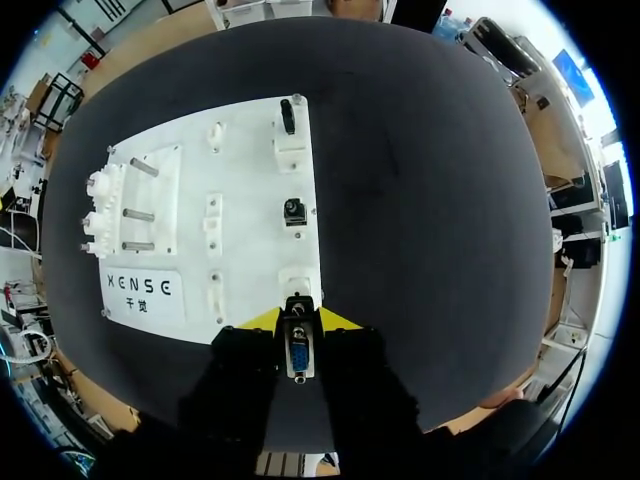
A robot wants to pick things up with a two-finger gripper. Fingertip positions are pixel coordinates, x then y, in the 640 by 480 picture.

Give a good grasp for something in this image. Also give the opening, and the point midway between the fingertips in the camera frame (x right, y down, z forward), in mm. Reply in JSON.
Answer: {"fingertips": [[203, 140], [232, 136]], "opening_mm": 34, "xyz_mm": [-92, -97, 187]}

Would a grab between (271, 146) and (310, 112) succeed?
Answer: Yes

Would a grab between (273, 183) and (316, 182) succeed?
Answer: No

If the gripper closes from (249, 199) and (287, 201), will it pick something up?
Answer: No

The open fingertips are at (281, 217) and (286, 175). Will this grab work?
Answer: No

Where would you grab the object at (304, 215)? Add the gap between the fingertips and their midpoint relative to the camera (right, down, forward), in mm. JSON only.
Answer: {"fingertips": [[273, 215], [319, 213]], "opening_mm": 39, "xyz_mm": [-10, -16, 179]}

